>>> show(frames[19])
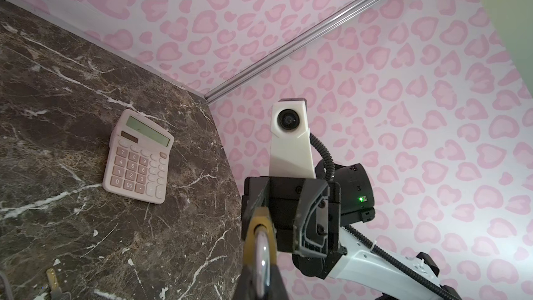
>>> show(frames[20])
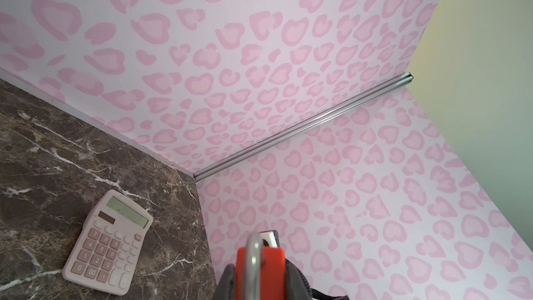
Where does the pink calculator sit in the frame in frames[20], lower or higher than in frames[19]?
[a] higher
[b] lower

[b]

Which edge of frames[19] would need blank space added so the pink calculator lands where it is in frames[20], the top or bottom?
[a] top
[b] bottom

[a]

